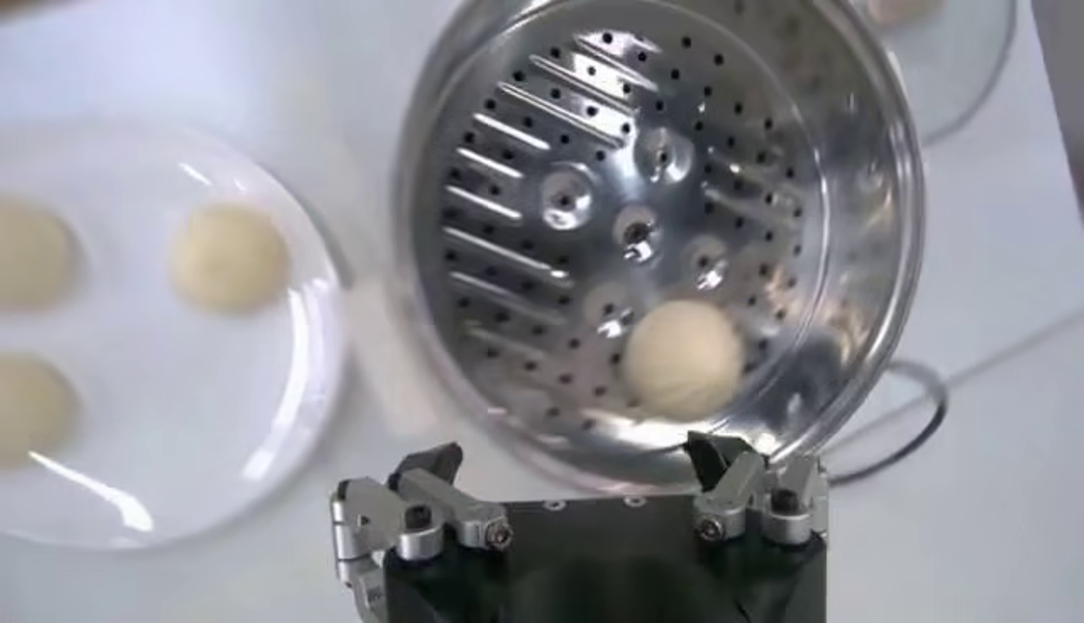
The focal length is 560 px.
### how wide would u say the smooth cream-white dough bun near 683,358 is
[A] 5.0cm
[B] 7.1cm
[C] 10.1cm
[B]

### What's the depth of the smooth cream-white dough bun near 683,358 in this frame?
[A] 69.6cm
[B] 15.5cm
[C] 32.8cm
[C]

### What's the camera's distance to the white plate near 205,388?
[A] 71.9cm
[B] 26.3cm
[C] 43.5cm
[C]

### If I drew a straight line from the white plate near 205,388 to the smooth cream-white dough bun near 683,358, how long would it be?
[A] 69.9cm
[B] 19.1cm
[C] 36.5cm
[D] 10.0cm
[C]

